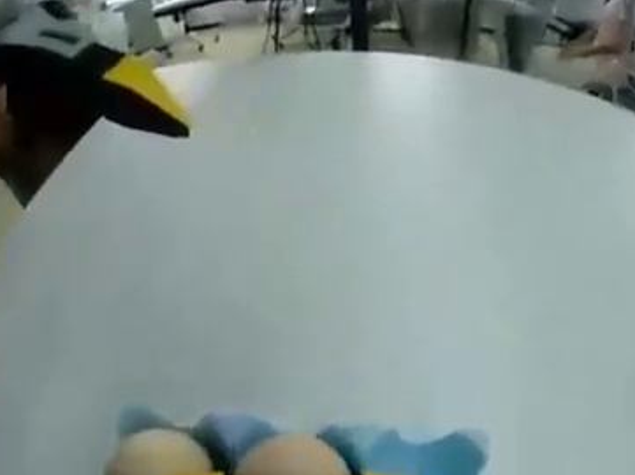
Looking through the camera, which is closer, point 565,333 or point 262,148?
point 565,333

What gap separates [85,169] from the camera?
0.330 meters

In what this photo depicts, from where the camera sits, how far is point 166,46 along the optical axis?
10.649ft

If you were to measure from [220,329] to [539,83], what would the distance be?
58.0 cm

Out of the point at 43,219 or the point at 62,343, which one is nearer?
the point at 62,343

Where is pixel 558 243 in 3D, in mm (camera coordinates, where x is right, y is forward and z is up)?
(176, 230, 3)

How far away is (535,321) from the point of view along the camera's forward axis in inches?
7.33

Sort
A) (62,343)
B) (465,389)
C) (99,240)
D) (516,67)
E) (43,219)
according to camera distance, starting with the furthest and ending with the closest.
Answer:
(516,67), (43,219), (99,240), (62,343), (465,389)

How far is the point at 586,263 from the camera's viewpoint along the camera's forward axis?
8.56 inches

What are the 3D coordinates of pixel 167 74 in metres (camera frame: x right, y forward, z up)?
(-0.226, 0.514, 0.267)

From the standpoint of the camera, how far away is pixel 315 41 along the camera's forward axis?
2.019 m

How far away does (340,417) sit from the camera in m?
0.154

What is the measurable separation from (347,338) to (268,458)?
0.306ft

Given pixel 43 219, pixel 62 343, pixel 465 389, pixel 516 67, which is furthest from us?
pixel 516 67

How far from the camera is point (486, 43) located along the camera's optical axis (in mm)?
2044

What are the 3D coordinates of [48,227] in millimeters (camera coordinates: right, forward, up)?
(-238, 269, 19)

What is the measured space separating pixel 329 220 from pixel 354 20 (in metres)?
0.579

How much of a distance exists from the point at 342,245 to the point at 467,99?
0.948 feet

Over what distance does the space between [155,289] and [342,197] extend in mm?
141

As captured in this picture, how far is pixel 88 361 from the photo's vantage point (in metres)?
0.176

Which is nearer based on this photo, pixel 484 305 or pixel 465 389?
pixel 465 389

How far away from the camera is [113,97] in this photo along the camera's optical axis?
13.9cm

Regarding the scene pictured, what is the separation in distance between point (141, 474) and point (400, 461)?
0.094 metres
